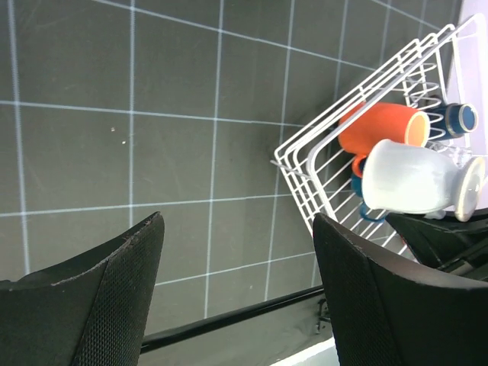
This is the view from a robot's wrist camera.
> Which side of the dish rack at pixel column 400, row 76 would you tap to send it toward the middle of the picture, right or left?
right
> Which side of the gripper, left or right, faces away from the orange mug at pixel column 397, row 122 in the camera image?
left
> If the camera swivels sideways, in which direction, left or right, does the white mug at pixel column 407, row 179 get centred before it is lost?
right
